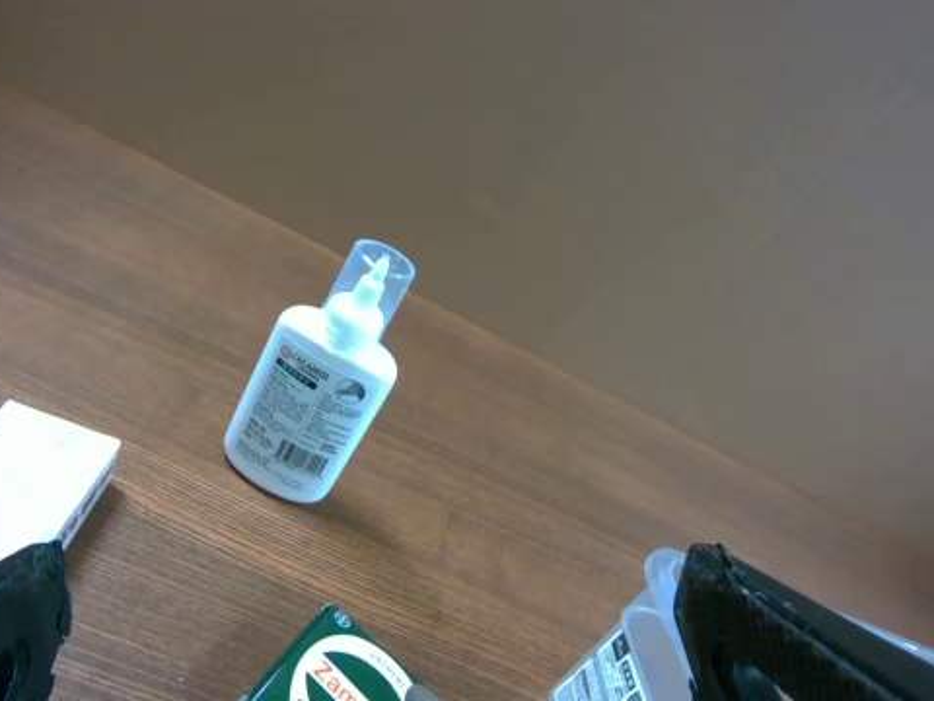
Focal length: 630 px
How much must you move, and which ways, to put your fingers on the green packet @ (333, 668)? A rough figure will do.
Answer: 2 centimeters to the left; 14 centimeters down; 9 centimeters forward
Left or right: which way must the jaws travel to line up with the white carton @ (10, 499)?
Answer: left
